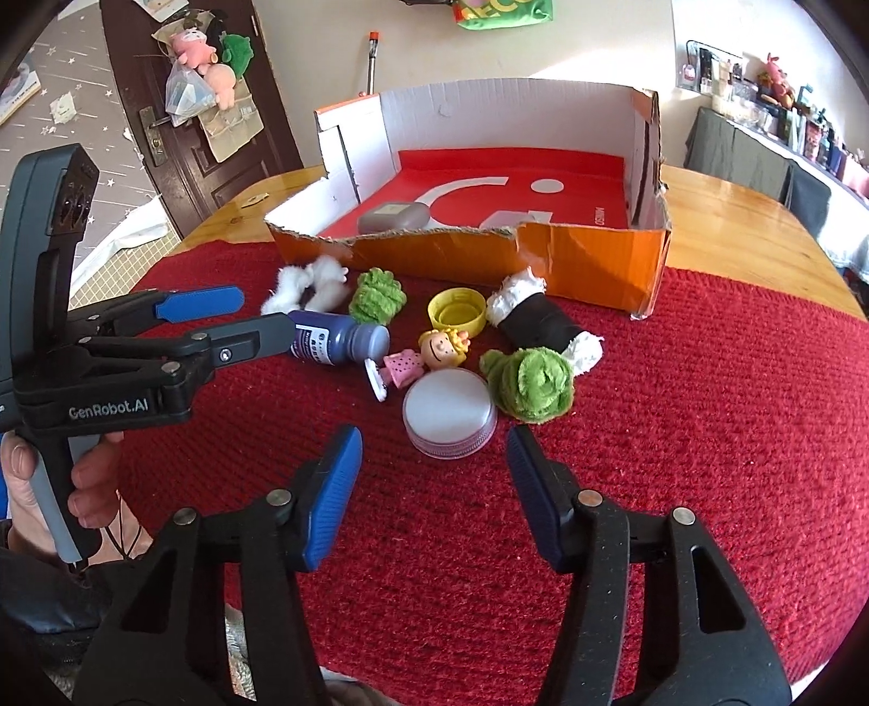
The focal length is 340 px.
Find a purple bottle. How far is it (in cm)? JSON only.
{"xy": [330, 339], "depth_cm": 16.1}
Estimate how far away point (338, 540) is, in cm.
11.2
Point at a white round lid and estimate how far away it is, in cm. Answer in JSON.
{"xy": [448, 405], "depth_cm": 13.4}
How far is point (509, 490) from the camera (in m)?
0.116
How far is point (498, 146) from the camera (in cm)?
29.1
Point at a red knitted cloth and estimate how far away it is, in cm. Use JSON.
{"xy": [695, 410], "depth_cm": 11.6}
